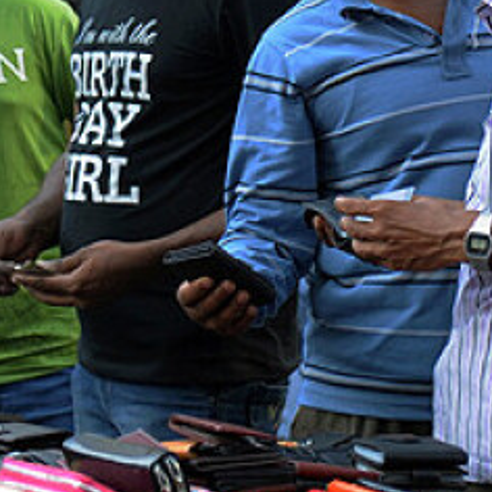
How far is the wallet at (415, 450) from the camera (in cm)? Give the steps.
Edges: (350, 453), (465, 453)
True size ≈ 16.9 cm
Size in pixels = 465 - 350 = 115 px
Focal length ≈ 1860 px
Depth = focal length * true size / size in pixels = 1860 * 16.9 / 115 = 273.3 cm
